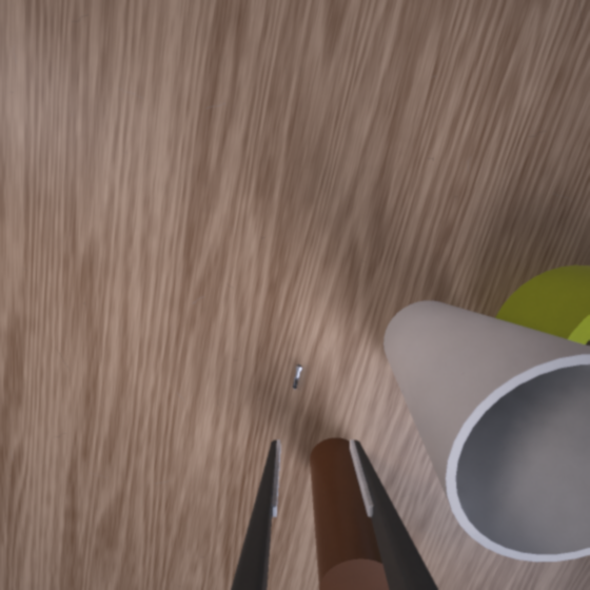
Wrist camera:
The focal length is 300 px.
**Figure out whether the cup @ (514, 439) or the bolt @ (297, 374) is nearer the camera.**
the cup

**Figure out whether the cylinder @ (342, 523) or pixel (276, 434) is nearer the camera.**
the cylinder @ (342, 523)

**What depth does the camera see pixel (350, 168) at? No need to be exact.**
169 mm

